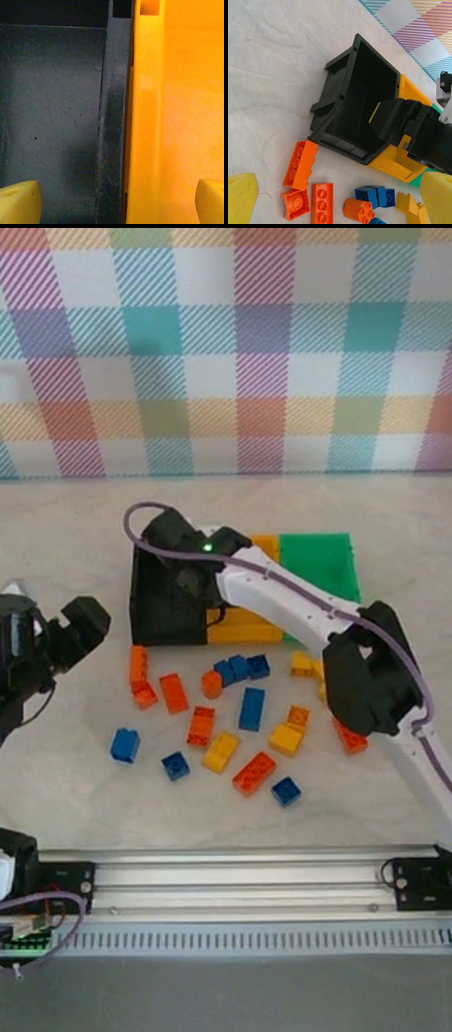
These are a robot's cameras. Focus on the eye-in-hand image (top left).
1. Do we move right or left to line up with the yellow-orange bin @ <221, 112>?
Right, judging by the image.
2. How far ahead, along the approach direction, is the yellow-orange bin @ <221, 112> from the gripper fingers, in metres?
Close to 0.065 metres.
